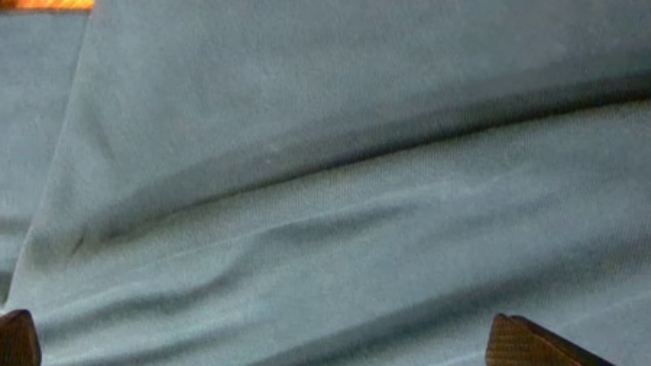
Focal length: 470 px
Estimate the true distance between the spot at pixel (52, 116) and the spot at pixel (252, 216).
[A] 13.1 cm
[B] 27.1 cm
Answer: [A] 13.1 cm
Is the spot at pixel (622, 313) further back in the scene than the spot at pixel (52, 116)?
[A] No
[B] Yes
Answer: [A] No
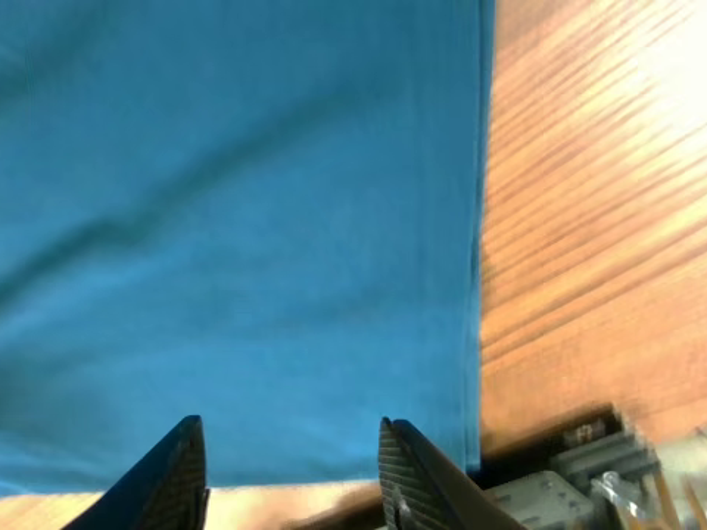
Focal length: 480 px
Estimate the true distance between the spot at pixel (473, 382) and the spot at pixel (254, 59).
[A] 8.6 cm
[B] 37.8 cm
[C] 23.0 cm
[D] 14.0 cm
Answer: [C] 23.0 cm
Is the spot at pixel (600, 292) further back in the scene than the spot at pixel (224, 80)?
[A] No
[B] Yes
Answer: [B] Yes
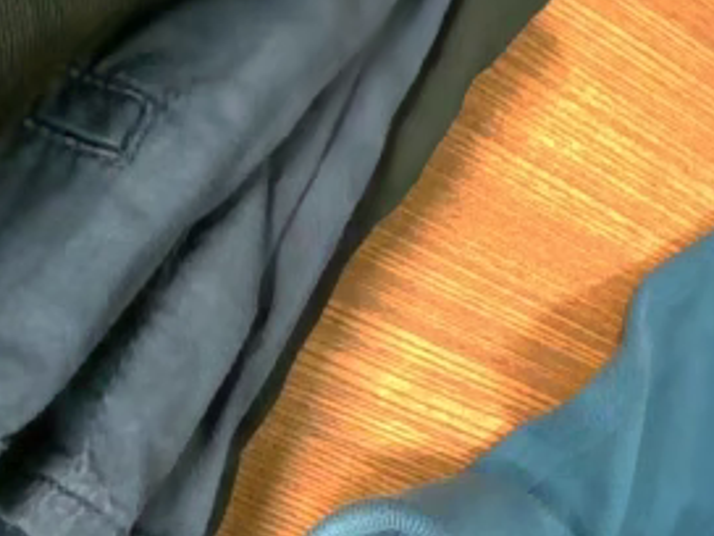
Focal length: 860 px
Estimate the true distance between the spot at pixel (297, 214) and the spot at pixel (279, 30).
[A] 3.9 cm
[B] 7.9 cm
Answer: [A] 3.9 cm
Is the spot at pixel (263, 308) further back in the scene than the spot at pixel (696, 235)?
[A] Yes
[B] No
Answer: [B] No
